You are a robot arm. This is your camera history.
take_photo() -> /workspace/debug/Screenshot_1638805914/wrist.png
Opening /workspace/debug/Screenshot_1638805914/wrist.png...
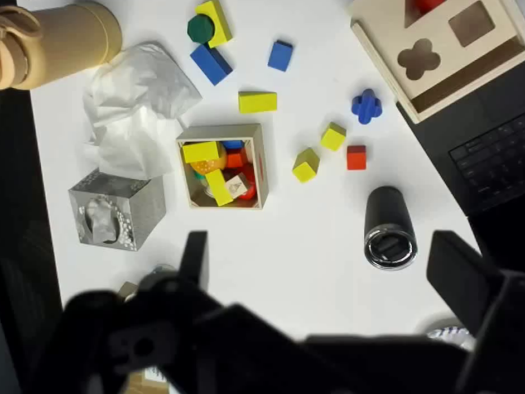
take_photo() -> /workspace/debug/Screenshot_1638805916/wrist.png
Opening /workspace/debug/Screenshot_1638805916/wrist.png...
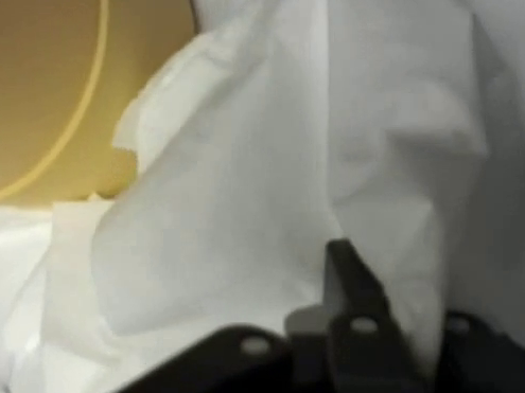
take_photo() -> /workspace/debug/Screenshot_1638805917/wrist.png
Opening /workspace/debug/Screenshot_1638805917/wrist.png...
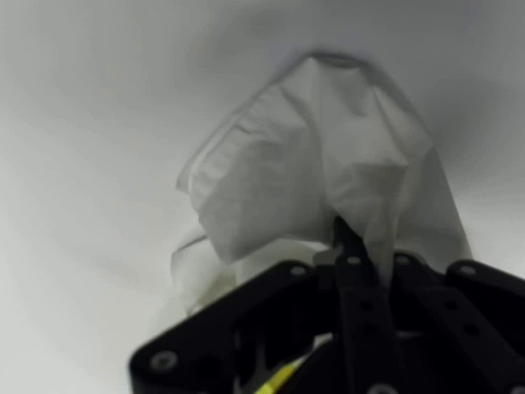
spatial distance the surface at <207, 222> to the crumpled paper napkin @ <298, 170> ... 1.7 in
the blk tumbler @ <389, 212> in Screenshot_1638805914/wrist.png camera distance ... 23.7 in
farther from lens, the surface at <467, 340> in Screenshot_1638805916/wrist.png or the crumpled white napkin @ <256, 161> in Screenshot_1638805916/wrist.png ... The crumpled white napkin @ <256, 161> in Screenshot_1638805916/wrist.png
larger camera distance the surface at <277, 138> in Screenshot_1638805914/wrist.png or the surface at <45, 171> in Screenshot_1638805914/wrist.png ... The surface at <45, 171> in Screenshot_1638805914/wrist.png
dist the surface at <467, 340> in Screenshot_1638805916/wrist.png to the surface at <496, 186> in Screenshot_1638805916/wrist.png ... 1.9 in
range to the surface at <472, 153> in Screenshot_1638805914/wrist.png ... 25.0 in
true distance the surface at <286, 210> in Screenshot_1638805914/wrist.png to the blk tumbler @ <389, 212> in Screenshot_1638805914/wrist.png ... 8.2 in
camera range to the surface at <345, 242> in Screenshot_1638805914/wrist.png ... 30.1 in
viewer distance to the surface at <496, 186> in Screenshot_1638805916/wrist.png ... 6.5 in
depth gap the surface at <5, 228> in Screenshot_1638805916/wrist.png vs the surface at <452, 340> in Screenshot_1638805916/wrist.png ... 5.2 in
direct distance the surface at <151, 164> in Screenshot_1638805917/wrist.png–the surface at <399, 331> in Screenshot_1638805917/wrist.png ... 5.0 in
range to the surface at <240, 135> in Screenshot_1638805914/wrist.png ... 25.9 in
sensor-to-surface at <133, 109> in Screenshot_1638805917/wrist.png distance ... 7.1 in
